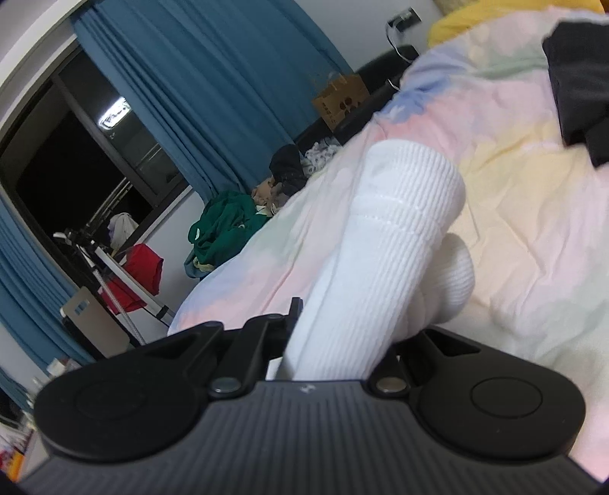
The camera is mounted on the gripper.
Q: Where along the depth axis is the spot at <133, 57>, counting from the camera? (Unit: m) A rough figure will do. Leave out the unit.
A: 1.3
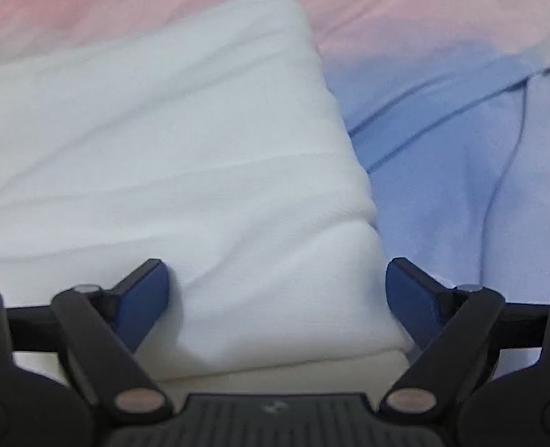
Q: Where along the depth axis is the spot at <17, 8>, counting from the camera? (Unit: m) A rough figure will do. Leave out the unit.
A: 0.4
